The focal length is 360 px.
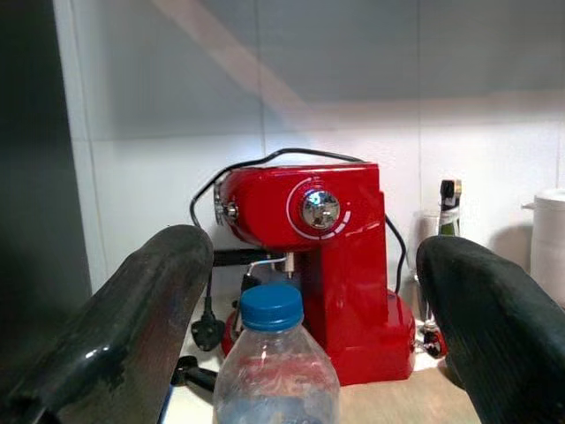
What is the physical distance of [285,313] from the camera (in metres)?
0.170

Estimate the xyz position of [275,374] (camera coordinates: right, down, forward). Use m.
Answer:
(-0.004, 0.074, 0.164)

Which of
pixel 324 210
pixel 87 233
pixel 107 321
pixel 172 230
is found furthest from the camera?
pixel 87 233

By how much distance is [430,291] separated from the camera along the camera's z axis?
8.8 cm

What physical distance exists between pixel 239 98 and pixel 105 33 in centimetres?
24.0

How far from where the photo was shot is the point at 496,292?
2.66 inches

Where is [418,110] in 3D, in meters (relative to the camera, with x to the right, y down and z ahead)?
(0.250, -0.192, 0.660)

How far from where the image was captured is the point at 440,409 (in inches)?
16.05

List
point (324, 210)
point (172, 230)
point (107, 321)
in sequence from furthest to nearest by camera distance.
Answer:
point (324, 210)
point (172, 230)
point (107, 321)

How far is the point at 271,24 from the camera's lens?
0.611 metres

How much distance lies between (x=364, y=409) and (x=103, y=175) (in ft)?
1.754

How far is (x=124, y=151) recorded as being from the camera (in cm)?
60.9

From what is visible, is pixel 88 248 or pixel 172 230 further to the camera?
pixel 88 248

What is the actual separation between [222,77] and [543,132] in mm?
632

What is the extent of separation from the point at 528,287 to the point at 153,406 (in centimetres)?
7.5

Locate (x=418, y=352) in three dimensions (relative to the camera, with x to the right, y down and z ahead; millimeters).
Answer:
(200, 204, 528)

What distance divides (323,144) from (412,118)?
0.175 metres

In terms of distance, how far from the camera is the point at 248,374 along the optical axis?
6.57 inches

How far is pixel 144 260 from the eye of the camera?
73 mm

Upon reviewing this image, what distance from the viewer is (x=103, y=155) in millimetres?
606

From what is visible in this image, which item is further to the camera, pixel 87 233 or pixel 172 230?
pixel 87 233

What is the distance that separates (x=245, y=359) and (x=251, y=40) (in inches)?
22.67

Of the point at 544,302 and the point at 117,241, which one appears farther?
the point at 117,241
